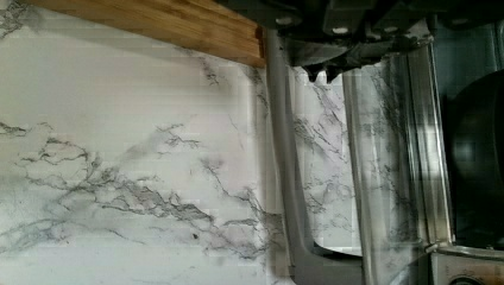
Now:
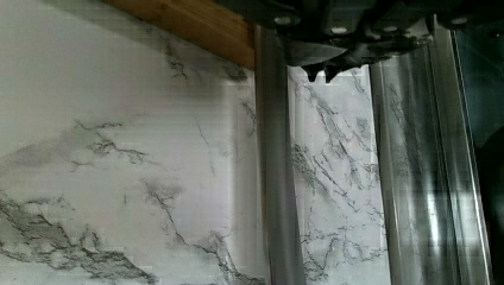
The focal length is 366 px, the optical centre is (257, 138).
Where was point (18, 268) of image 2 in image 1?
[139, 218]
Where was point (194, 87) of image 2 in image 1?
[224, 89]
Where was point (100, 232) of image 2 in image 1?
[179, 193]
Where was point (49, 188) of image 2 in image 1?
[148, 170]
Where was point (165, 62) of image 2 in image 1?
[203, 75]
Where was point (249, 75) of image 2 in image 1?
[261, 72]
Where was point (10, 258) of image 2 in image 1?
[134, 213]
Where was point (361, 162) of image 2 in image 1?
hidden
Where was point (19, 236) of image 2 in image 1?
[136, 200]
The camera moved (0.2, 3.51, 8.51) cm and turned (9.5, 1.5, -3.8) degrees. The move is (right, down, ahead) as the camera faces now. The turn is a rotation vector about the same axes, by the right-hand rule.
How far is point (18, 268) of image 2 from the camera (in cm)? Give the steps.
In image 1: (139, 218)
Lens distortion: small
Without the rotation = (139, 218) rotated by (-9.5, -1.5, 3.8) degrees = (115, 277)
Disparity in x = 115 - 18 = 97 px
Pixels from centre = 115 - 257 = -142 px
Depth = (focal length * move right - pixels from centre * move ahead) / disparity = (366 * 0.2 - (-142) * 8.51) / 97 = (73.2 - (-1208.42)) / 97 = 1281.62 / 97 = 13.2 cm
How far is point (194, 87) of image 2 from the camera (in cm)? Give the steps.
In image 1: (224, 89)
Lens distortion: small
Without the rotation = (224, 89) rotated by (-9.5, -1.5, 3.8) degrees = (216, 148)
Disparity in y = 148 - 87 = 61 px
Pixels from centre = 148 - 138 = 10 px
Depth = (focal length * move down - pixels from centre * move ahead) / disparity = (366 * 3.51 - 10 * 8.51) / 61 = (1284.66 - 85.1) / 61 = 1199.56 / 61 = 19.7 cm
